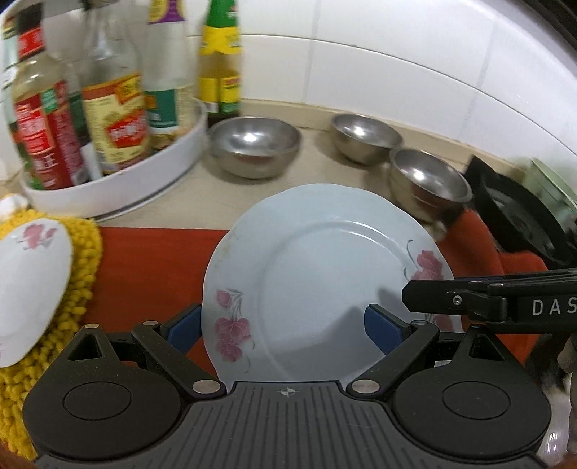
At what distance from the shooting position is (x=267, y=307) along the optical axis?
149 millimetres

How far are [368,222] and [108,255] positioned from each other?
0.240 metres

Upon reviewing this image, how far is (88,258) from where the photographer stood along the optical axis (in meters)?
0.208

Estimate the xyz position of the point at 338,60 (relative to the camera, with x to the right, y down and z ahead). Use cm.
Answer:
(8.5, -31.3, 37.5)

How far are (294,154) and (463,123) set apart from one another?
1.302 feet

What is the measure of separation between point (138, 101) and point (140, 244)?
0.476ft

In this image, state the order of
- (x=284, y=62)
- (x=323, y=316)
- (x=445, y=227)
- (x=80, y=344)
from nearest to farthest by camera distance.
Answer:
(x=80, y=344)
(x=323, y=316)
(x=445, y=227)
(x=284, y=62)

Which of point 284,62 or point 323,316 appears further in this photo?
point 284,62

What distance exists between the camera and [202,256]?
0.243 metres

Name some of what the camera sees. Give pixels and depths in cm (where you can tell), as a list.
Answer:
- white bottle tray (119, 195): 24.5 cm
- red cloth (151, 267): 22.7 cm
- counter (317, 170): 36.8 cm
- small plate (25, 289)
- yellow mat (83, 267): 19.8 cm

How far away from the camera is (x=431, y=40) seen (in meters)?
0.316

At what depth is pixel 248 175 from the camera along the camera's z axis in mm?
304

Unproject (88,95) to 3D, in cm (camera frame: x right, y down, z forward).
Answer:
(-18.4, -13.8, 16.8)

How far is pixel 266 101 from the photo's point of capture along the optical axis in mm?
437

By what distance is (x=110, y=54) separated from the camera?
0.504 feet

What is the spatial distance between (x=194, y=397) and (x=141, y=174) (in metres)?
0.260

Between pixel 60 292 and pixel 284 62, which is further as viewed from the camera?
pixel 284 62

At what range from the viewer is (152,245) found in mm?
244
